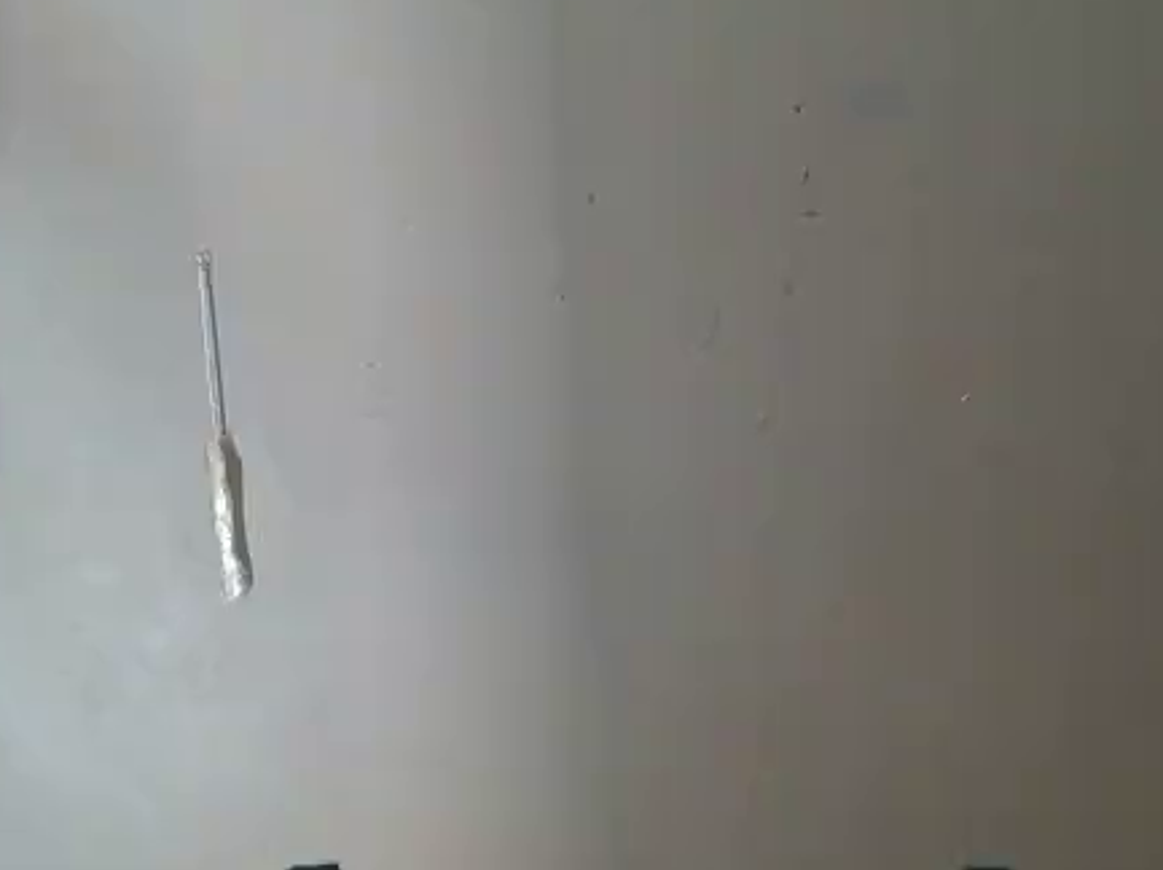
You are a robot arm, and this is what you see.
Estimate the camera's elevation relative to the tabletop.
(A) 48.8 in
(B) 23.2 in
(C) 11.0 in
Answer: B
